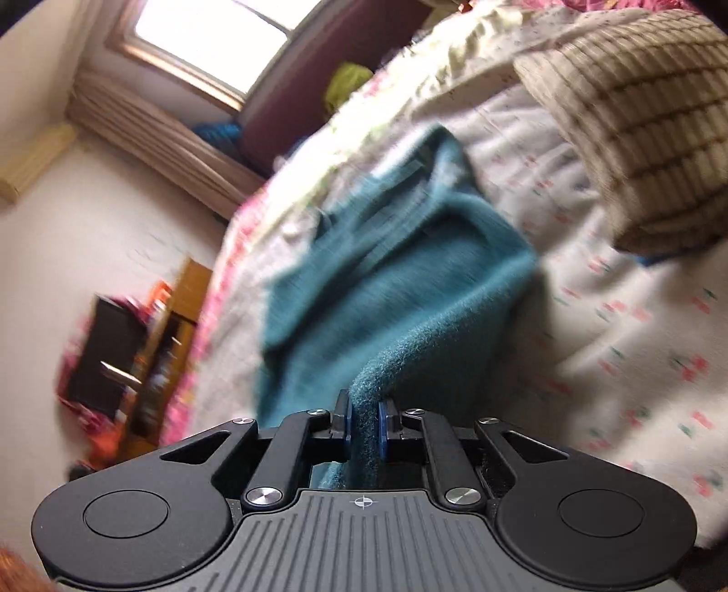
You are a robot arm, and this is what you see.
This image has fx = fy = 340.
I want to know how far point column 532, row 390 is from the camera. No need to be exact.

About 7 inches.

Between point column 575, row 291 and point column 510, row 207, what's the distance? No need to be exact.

About 5 inches.

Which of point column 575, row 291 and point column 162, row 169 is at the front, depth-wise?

Point column 575, row 291.

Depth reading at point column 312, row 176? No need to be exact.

About 36 inches.

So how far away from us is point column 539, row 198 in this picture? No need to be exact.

About 10 inches.

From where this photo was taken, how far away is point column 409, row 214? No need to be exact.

About 15 inches.

